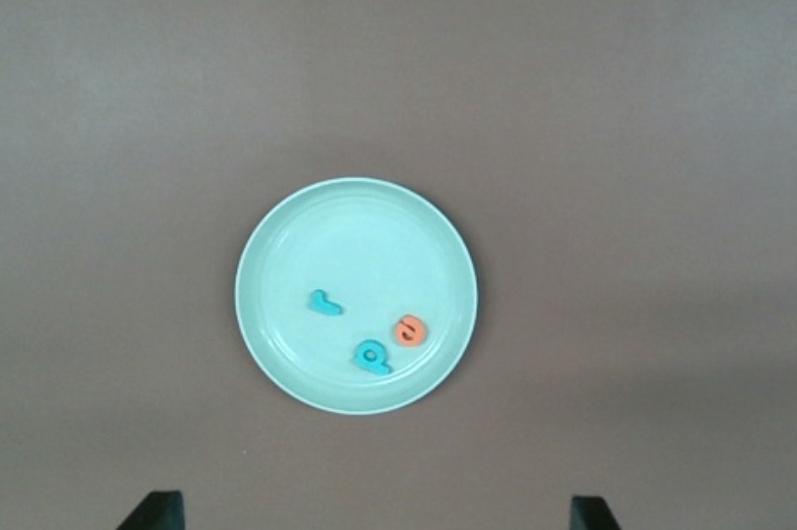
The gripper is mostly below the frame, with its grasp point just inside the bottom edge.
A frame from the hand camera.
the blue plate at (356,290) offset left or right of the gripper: Left 4.4 centimeters
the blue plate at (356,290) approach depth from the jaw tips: 39.7 centimeters
